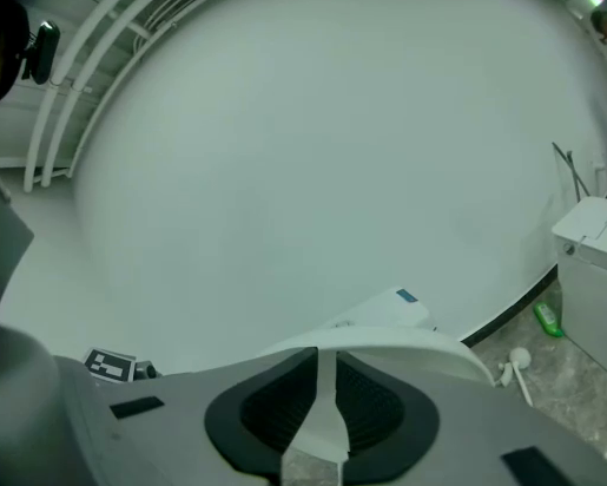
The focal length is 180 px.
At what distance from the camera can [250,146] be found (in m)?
0.621

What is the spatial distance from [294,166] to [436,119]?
0.576 m

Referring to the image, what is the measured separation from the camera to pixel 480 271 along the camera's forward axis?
531mm

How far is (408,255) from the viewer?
0.589m

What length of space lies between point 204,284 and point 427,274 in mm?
927

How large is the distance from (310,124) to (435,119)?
0.474 m

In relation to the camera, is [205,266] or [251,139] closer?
[251,139]

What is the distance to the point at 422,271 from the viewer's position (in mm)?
586

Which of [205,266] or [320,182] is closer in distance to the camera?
[320,182]

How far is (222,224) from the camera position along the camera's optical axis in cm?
67.6

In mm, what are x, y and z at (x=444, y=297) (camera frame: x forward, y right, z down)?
(574, 581, 217)

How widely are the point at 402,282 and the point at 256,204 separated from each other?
621 millimetres

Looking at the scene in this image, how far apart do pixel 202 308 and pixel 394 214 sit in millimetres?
905

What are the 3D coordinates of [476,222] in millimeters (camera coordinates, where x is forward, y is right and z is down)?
(519, 681, -103)

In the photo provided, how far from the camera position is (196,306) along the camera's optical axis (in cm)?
75.0

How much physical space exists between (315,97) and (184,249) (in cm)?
79.4

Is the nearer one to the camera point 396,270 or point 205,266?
point 396,270

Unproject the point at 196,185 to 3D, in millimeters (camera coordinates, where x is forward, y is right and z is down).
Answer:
(675, -436, -236)

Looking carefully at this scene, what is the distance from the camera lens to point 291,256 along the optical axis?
0.648m

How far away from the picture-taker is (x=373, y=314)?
0.333 meters

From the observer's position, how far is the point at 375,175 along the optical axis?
0.576m
